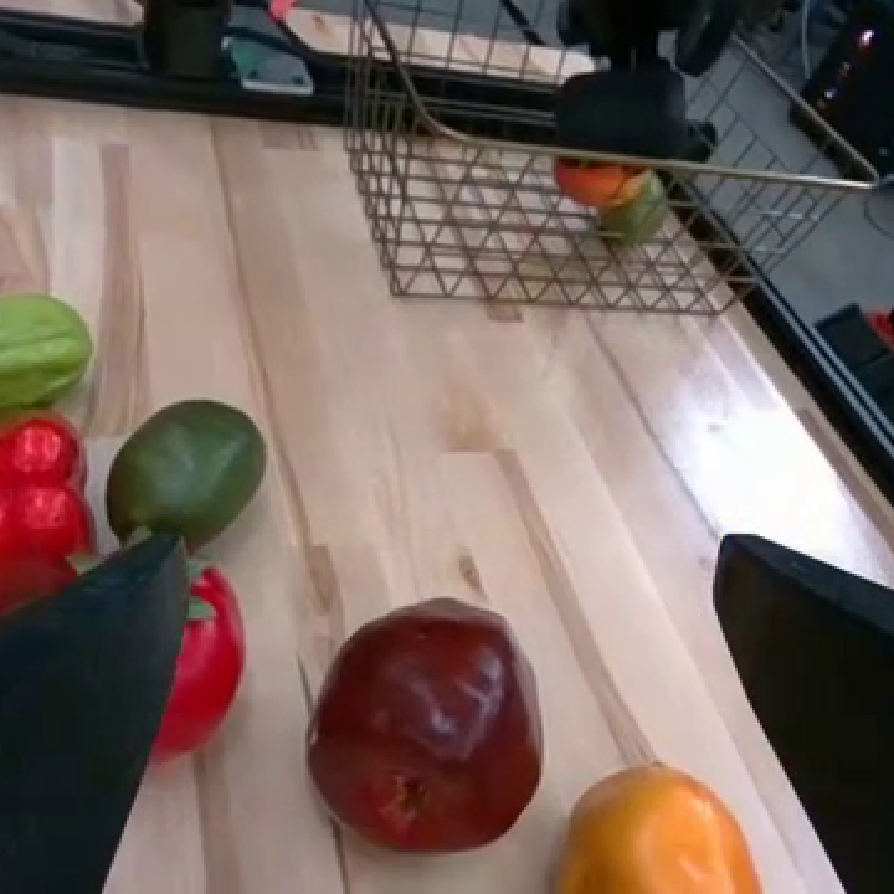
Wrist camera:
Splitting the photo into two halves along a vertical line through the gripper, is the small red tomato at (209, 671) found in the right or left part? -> left
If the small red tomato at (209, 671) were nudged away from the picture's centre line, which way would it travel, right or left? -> left
